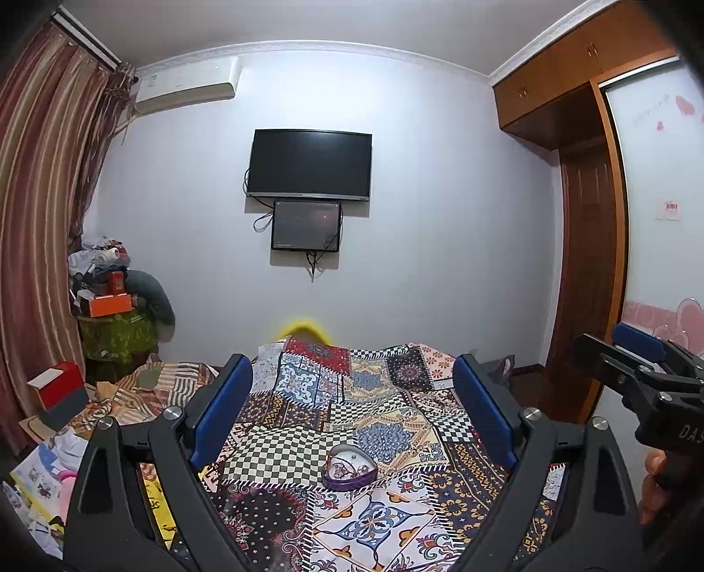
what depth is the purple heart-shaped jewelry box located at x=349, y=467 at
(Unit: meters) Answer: 0.41 m
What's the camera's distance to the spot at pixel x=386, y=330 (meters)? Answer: 1.73 m
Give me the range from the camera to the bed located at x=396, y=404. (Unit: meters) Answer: 0.65 m
